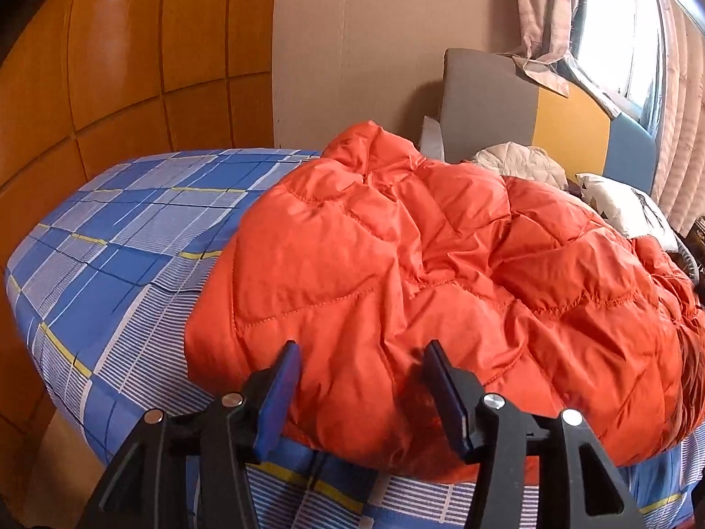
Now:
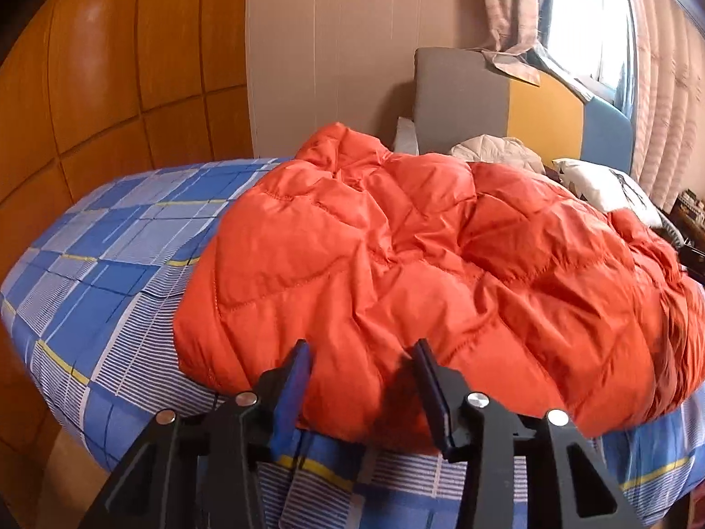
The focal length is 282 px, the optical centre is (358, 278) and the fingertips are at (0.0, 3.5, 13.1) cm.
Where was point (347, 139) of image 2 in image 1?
[380, 140]
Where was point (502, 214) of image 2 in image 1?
[537, 238]
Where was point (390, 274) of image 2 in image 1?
[422, 297]
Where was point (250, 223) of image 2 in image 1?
[274, 228]
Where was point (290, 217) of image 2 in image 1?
[319, 226]
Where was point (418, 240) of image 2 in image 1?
[451, 259]
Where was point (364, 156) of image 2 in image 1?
[397, 160]
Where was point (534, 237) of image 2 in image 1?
[567, 267]
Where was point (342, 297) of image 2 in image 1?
[370, 320]
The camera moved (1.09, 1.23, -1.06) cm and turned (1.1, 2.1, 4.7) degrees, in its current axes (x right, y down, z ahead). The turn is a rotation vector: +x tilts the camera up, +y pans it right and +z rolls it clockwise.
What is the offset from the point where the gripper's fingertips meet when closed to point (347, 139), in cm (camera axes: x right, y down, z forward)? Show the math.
In image 1: (380, 140)
Lens distortion: too large to triangulate
Depth by eye: about 24.1 cm
Right of the camera: about -1.0 cm
Down from the camera: about -13.0 cm
From the fingertips = (right, down, depth) - fingertips = (-1.0, -13.0, 24.1) - (0.0, 3.5, 13.1) = (-1.0, -16.5, 11.0) cm
Between the fingers? no
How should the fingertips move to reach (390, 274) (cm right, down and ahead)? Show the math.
In image 1: (422, 297)
Lens distortion: small
Without the rotation = (422, 297) rotated by (-1.1, -2.1, -4.7) degrees = (413, 297)
Parallax in x = 413 - 390 = 23 px
Pixels from centre = 413 - 358 = 55 px
Depth = (focal length * move right - pixels from centre * move ahead) / parallax = (282 * 1.09 - 55 * (-1.06)) / 23 = (307.38 - (-58.3)) / 23 = 365.68 / 23 = 15.9 cm
Right of the camera = (x - centre x) * depth / focal length = (390 - 358) * 15.9 / 282 = 1.8 cm
Down from the camera = (y - centre y) * depth / focal length = (274 - 278) * 15.9 / 282 = -0.2 cm
From the fingertips = (right, down, depth) - fingertips = (1.8, -0.2, 15.9) - (0.0, 3.5, 13.1) = (1.8, -3.7, 2.8) cm
Between the fingers? no
